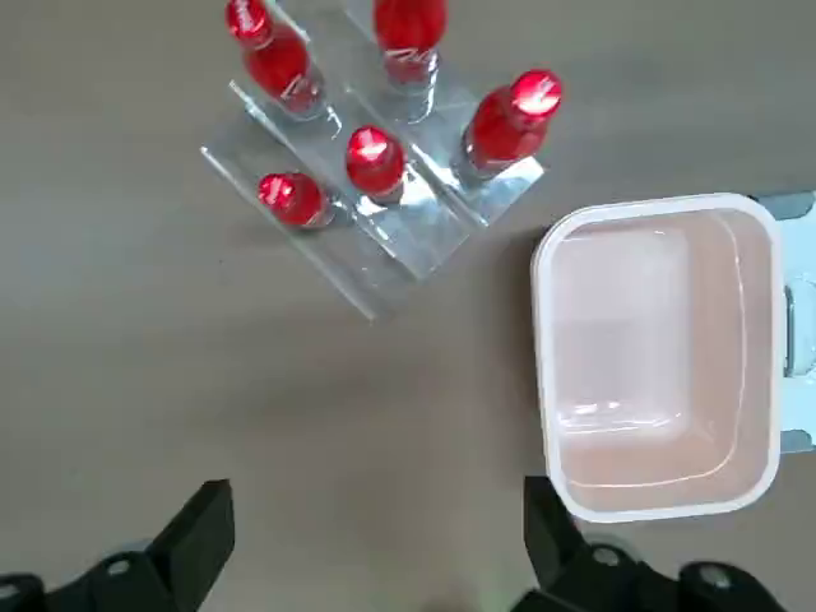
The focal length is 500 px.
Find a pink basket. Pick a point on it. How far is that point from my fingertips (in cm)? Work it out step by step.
Where the fingertips would meet: pixel (382, 481), depth ≈ 15.6 cm
Pink basket: pixel (655, 365), depth ≈ 63.6 cm
Ahead = object depth - fingertip depth = 63.6 - 15.6 = 48.0 cm
Right of the fingertips ≈ 32.7 cm
Down from the fingertips ≈ 1.9 cm
Total distance = √(ahead² + right² + down²) = √(48.0² + 32.7² + 1.9²) = 58.1 cm
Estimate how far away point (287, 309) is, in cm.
63.1
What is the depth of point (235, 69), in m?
0.584
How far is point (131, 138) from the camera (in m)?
0.598
